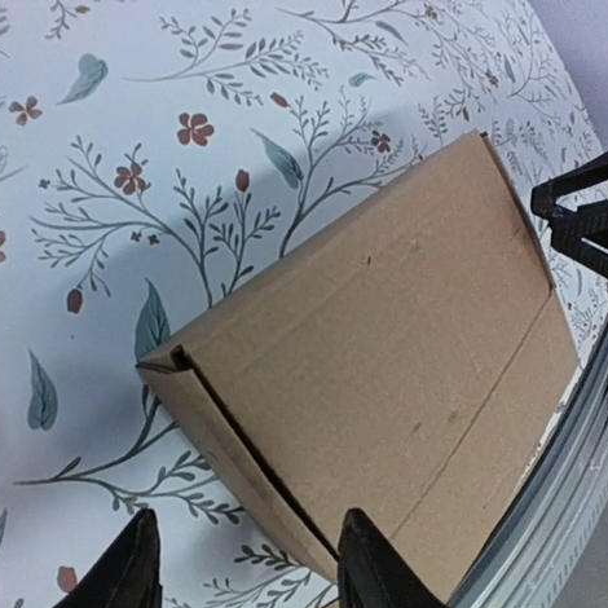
Where does the cardboard box located at column 384, row 375 sit laterally compared with the fingertips? Answer: Right by 0.042 meters
After going 0.02 meters forward, am I still short of the cardboard box located at column 384, row 375? Write 1 for yes and 0 for no. Answer: 1
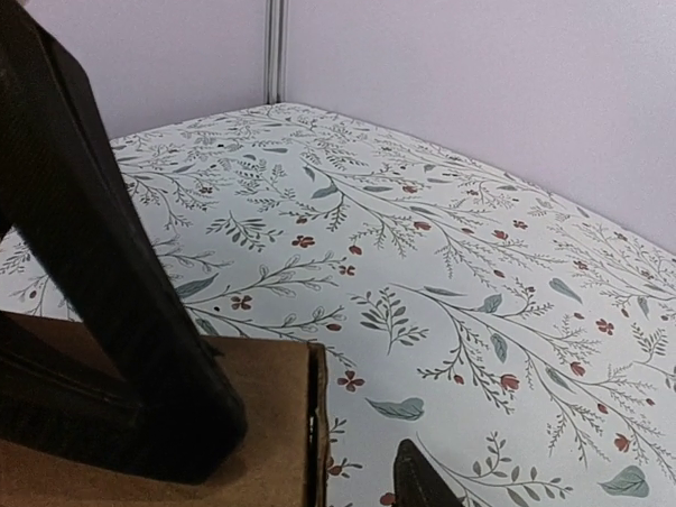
Where does the cardboard box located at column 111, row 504 sit laterally compared with the fingertips? Answer: Left by 0.035 meters
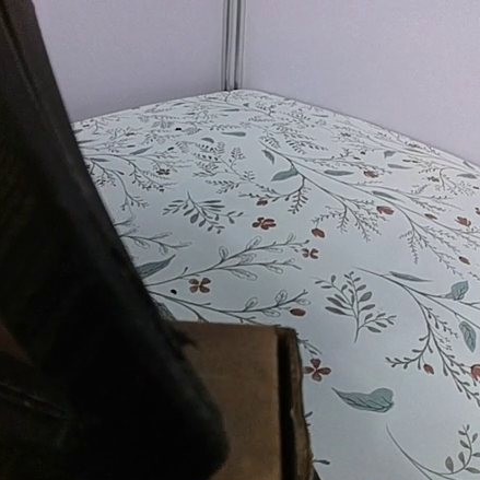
Where does the sheet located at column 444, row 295 sit laterally compared with the fingertips? Answer: Right by 0.113 meters
